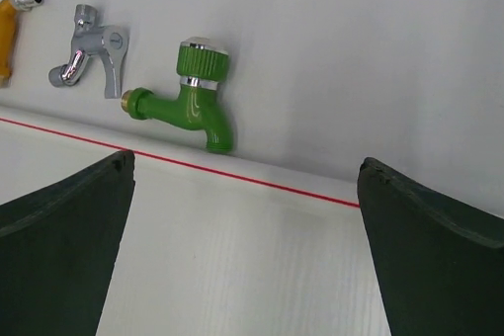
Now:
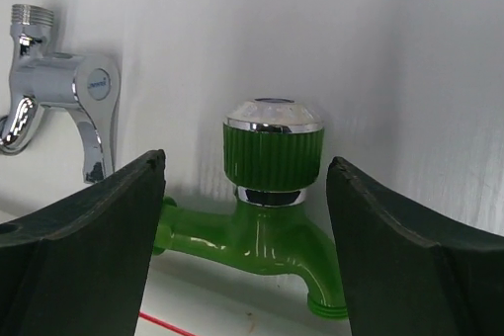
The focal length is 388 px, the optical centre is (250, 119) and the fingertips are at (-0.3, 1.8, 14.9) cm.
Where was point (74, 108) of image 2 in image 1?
[102, 52]
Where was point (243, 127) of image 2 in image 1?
[187, 45]
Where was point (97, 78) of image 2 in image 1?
[115, 37]
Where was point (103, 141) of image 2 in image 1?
[116, 72]
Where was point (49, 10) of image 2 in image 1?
[95, 8]
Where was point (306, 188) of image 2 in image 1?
[217, 82]
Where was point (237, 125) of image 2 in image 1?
[185, 44]
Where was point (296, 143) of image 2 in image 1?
[213, 56]
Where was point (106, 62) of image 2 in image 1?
[120, 30]
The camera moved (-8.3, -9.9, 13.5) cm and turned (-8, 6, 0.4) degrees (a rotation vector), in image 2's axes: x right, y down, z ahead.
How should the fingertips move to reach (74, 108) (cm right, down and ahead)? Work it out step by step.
In image 1: (102, 52)
Lens distortion: small
With the camera's turn undone = (102, 52) rotated by (8, -6, -0.4) degrees = (46, -9)
Parallax in y = -9 - 108 = -117 px
Pixels from centre = -9 - 119 = -128 px
Depth = (focal length * move down - pixels from centre * move ahead) / parallax = (388 * (-9.9) - (-128) * 13.5) / (-117) = (-3841.2 - (-1728)) / (-117) = -2113.2 / (-117) = 18.1 cm
Right of the camera = (x - centre x) * depth / focal length = (74 - 250) * 18.1 / 388 = -8.2 cm
Down from the camera = (y - centre y) * depth / focal length = (108 - 119) * 18.1 / 388 = -0.5 cm
From the fingertips = (right, down, depth) - fingertips = (-8.2, -0.5, 18.1) - (-0.3, 1.8, 14.9) = (-7.9, -2.3, 3.2) cm
If I closed now, would that point be between the fingertips? no
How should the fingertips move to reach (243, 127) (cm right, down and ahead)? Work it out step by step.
In image 1: (187, 45)
Lens distortion: small
With the camera's turn undone = (187, 45) rotated by (8, -6, -0.4) degrees = (140, -15)
Parallax in y = -15 - 127 = -142 px
Pixels from centre = -15 - 119 = -134 px
Depth = (focal length * move down - pixels from centre * move ahead) / parallax = (388 * (-9.9) - (-134) * 13.5) / (-142) = (-3841.2 - (-1809)) / (-142) = -2032.2 / (-142) = 14.3 cm
Right of the camera = (x - centre x) * depth / focal length = (243 - 250) * 14.3 / 388 = -0.3 cm
Down from the camera = (y - centre y) * depth / focal length = (127 - 119) * 14.3 / 388 = 0.3 cm
From the fingertips = (right, down, depth) - fingertips = (-0.3, 0.3, 14.3) - (-0.3, 1.8, 14.9) = (0.0, -1.5, -0.6) cm
If I closed now, would that point be between the fingertips? maybe
